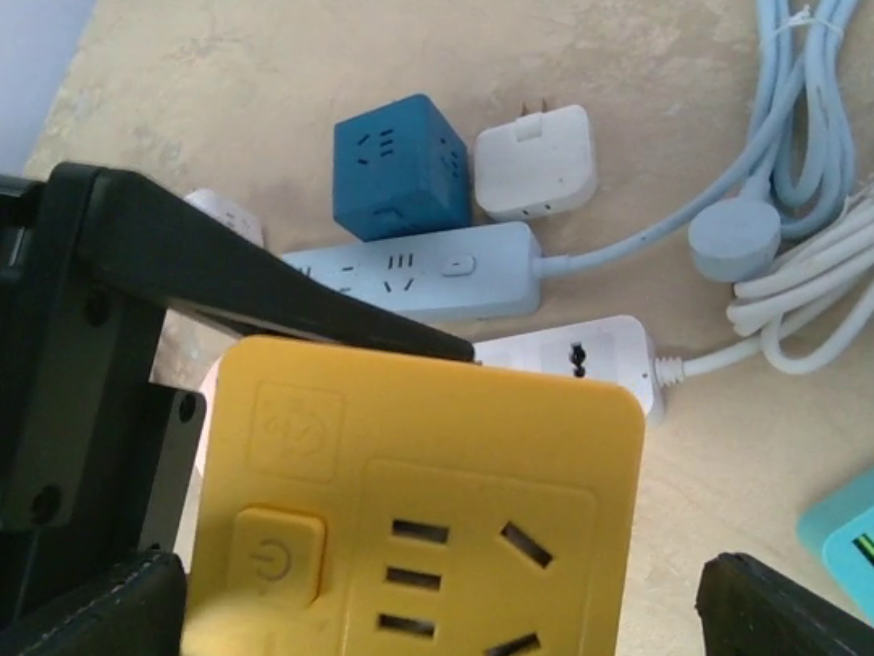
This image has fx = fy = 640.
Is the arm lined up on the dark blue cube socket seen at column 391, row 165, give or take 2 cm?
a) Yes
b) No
b
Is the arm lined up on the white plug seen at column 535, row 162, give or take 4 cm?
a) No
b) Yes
a
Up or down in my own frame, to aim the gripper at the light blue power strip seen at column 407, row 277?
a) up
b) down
b
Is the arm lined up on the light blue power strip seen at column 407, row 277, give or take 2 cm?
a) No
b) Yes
a
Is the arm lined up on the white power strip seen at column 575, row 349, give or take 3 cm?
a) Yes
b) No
b
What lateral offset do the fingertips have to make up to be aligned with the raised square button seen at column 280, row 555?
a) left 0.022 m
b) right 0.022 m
a
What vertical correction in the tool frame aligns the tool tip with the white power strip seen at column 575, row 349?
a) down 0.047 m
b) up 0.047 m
a
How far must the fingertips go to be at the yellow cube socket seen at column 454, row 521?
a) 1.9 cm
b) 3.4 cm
a
